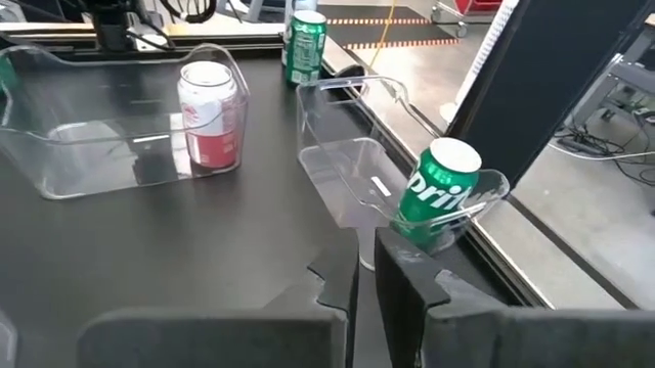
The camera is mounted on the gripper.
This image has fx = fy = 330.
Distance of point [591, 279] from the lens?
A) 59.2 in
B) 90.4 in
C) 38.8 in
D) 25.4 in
A
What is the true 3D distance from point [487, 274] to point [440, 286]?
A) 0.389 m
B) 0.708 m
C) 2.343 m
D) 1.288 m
A
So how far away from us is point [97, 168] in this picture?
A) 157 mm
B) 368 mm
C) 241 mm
B
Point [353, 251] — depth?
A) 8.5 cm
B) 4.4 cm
A
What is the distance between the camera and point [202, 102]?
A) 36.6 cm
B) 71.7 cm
A
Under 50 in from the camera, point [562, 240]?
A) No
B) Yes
A
